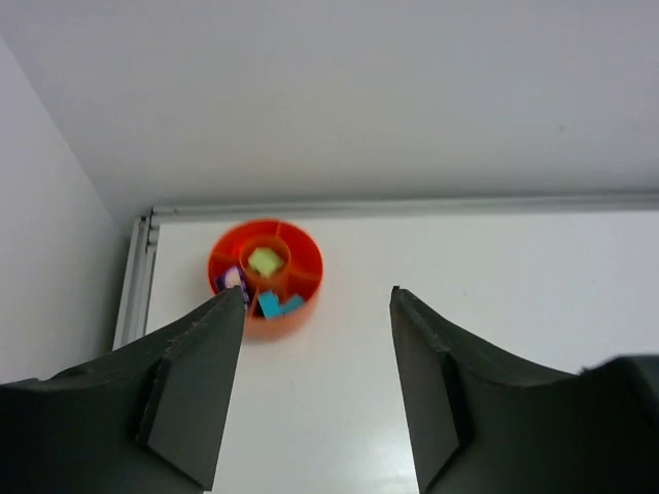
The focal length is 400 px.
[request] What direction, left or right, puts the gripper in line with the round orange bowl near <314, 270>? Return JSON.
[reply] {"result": "left"}
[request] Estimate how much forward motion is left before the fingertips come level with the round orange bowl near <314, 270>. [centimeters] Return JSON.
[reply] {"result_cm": 24}
